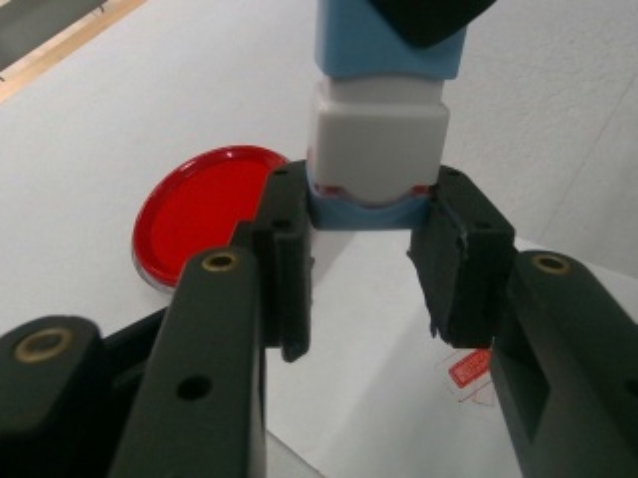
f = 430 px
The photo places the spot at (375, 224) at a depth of 10.2 centimeters.
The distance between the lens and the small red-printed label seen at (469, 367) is 13.6 centimeters.
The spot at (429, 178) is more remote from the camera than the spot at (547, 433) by 3.6 centimeters.
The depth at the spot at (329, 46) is 8.3 centimeters.
